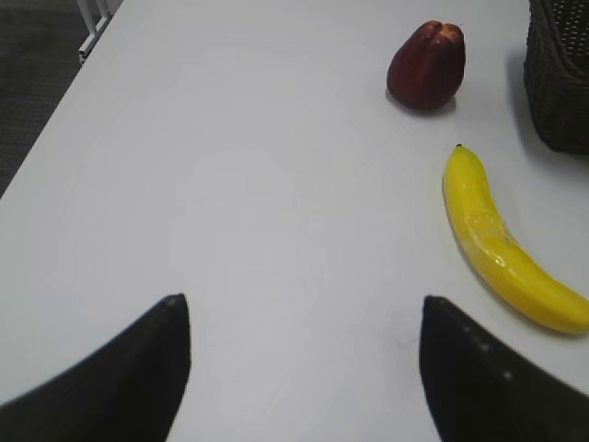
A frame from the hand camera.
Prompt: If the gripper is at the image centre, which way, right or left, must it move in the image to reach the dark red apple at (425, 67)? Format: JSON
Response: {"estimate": "right"}

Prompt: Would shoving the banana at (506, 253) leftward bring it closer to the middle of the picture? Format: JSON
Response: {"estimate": "yes"}

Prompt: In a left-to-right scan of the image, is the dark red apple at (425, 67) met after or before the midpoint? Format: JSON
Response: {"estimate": "after"}

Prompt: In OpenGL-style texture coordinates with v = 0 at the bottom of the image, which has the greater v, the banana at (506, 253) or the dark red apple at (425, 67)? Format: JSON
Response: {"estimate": "the dark red apple"}

